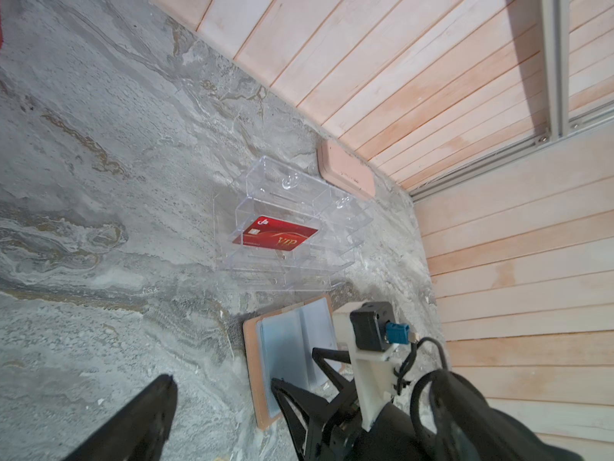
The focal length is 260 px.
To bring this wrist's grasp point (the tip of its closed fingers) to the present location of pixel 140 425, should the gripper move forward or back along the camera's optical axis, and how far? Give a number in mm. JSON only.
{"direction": "back", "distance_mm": 22}

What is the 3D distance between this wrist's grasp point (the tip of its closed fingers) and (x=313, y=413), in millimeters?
153

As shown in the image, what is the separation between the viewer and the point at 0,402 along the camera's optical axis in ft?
0.491

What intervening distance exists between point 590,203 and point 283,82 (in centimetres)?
75.5

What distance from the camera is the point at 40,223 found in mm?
187

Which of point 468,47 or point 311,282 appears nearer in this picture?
point 311,282

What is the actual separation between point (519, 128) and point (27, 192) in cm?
93.1

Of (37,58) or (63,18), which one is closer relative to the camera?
(37,58)

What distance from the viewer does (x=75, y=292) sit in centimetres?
18.9

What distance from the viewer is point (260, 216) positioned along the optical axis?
243 millimetres

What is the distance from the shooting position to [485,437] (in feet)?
0.215

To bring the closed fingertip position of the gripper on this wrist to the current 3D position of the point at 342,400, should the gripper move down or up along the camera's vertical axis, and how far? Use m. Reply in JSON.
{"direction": "down", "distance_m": 0.081}

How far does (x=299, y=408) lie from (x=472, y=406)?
0.645ft

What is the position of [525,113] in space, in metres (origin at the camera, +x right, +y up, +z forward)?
(0.528, 0.263, 0.639)

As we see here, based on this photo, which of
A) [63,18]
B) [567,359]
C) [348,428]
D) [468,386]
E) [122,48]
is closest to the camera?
[468,386]

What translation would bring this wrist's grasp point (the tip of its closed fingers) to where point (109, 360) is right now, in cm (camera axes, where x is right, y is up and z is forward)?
(-14.9, -4.1, 9.7)

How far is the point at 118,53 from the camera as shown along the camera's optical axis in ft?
0.881

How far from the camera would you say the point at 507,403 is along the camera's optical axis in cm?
65.6

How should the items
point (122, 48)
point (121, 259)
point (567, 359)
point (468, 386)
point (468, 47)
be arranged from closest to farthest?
point (468, 386) → point (121, 259) → point (122, 48) → point (468, 47) → point (567, 359)

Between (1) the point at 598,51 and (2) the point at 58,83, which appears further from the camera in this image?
(1) the point at 598,51

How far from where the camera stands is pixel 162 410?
83mm

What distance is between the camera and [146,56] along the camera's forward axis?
292mm

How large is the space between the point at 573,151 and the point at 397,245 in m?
0.492

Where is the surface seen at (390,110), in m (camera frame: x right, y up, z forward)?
(0.184, 0.246, 0.579)

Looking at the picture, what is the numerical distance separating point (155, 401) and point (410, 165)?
2.639 ft

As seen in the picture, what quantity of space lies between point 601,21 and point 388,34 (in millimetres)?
368

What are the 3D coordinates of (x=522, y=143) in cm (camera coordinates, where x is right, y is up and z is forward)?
(58.2, 21.9, 71.4)
